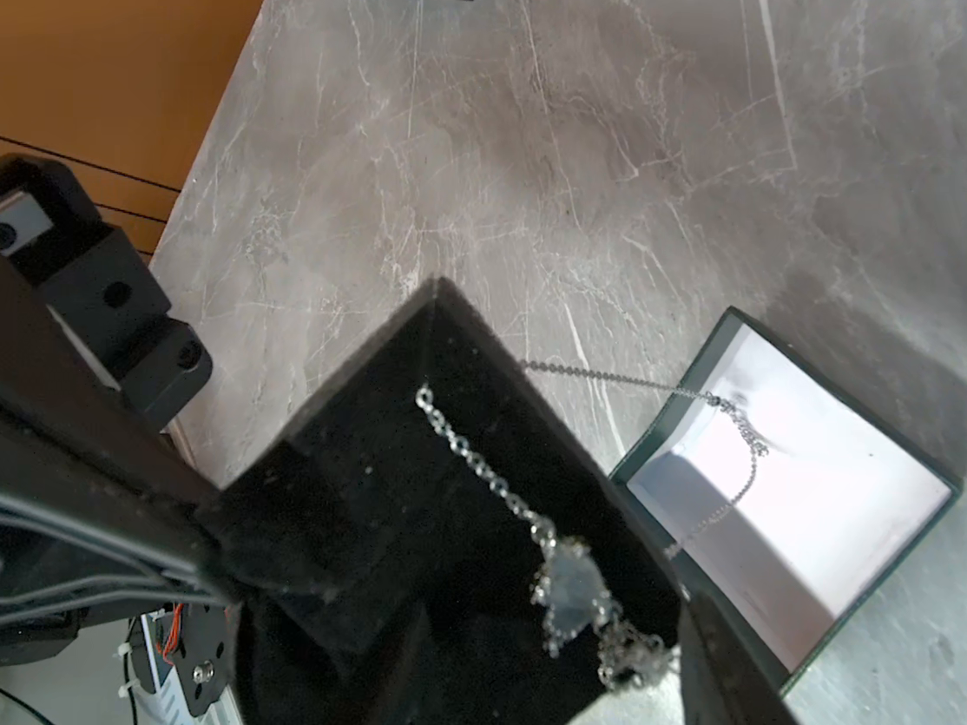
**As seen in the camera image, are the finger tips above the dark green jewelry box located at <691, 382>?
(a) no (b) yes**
(a)

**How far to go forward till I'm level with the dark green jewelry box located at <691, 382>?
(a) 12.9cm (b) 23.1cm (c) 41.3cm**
(a)

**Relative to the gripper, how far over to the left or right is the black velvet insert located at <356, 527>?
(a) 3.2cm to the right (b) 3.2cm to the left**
(b)

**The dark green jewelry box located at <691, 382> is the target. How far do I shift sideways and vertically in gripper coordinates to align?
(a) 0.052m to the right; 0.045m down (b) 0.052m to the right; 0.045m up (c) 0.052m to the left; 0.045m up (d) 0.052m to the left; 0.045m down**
(a)

